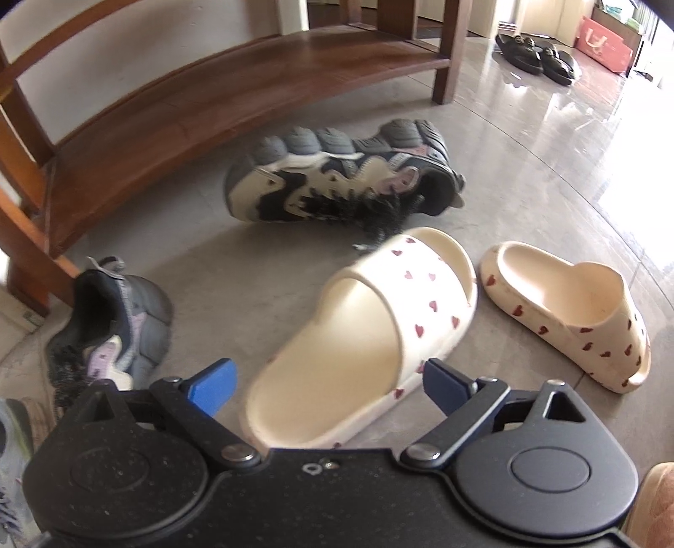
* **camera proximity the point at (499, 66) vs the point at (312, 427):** point at (312, 427)
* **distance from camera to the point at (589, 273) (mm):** 252
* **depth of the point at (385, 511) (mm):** 46
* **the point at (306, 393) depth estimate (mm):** 230
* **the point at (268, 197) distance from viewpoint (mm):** 261
